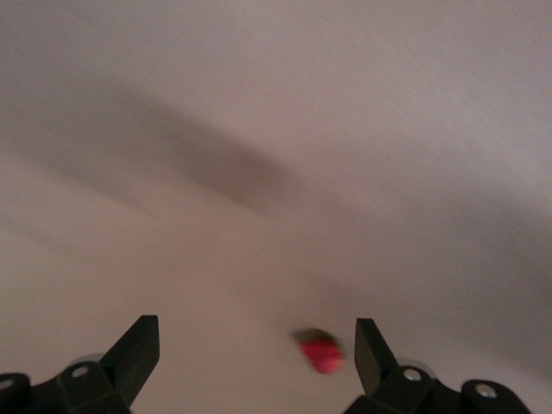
Let's figure out how wide the red berry at (320, 354) is. Roughly is fine. approximately 1 inch
how far away is the red berry at (320, 354) from the camera in this shot
Roughly is fine. approximately 12 inches
